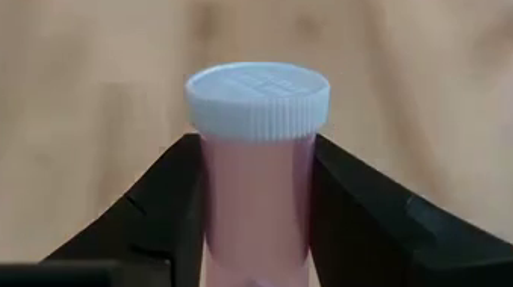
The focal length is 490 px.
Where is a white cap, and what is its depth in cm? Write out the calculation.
Pixel: (258, 101)
Endpoints: (188, 101), (329, 101)
Span in pixels = 329 - 188 = 141 px
True span ≈ 2.3 cm
Depth = focal length · true span / span in pixels = 490 · 2.3 / 141 = 8.0 cm
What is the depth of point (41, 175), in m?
0.253
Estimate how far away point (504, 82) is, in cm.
29.4
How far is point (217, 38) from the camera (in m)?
0.309
